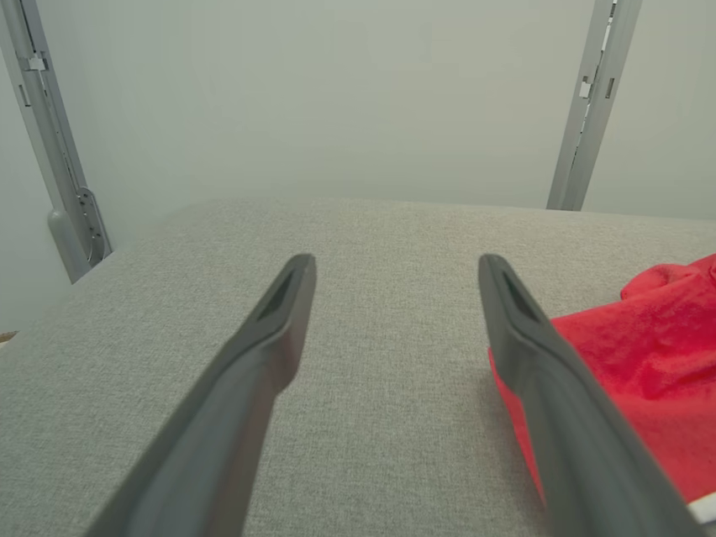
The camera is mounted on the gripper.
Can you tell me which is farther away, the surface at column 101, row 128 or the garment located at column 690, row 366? My answer is the surface at column 101, row 128.
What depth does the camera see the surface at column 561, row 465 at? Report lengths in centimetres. Somewhere near 6 centimetres.
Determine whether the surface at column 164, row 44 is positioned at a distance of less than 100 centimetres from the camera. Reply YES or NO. YES
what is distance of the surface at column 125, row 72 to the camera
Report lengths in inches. 29 inches from the camera.
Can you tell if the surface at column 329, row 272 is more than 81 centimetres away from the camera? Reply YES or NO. NO
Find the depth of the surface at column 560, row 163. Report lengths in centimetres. The depth is 75 centimetres.
